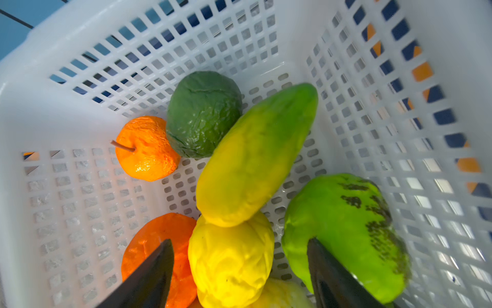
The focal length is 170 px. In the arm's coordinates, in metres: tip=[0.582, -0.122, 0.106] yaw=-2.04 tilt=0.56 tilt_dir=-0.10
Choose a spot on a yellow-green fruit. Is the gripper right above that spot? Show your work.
Yellow-green fruit: pixel (255, 154)
Going straight down, the gripper lands at: (246, 229)
Error right in the picture ≈ 0.010 m
Error up in the picture ≈ 0.047 m
Picture right, in the arm's axes = (cos(yaw), sin(yaw)) = (cos(-2.04), sin(-2.04)) = (-0.452, -0.892)
Picture up, in the arm's axes = (-sin(yaw), cos(yaw)) = (0.892, -0.452)
Move = error right × picture right + error up × picture up = 0.010 × (-0.452, -0.892) + 0.047 × (0.892, -0.452) = (0.037, -0.030) m
Target = tip + move = (0.582, -0.122) + (0.037, -0.030) = (0.619, -0.152) m
Length of the move = √(0.037² + (-0.030)²) = 0.048 m
Lined up (within 0.02 m)? 0.048 ≥ 0.02, so no
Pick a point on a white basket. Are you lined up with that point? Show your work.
White basket: pixel (79, 66)
Going straight down, the gripper lands at: (246, 229)
Error right in the picture ≈ -0.113 m
Error up in the picture ≈ 0.106 m
Picture right, in the arm's axes = (cos(yaw), sin(yaw)) = (cos(-2.04), sin(-2.04)) = (-0.452, -0.892)
Picture up, in the arm's axes = (-sin(yaw), cos(yaw)) = (0.892, -0.452)
Move = error right × picture right + error up × picture up = -0.113 × (-0.452, -0.892) + 0.106 × (0.892, -0.452) = (0.146, 0.053) m
Target = tip + move = (0.582, -0.122) + (0.146, 0.053) = (0.728, -0.069) m
Length of the move = √(0.146² + 0.053²) = 0.155 m
Lined up (within 0.02 m)? 0.155 ≥ 0.02, so no
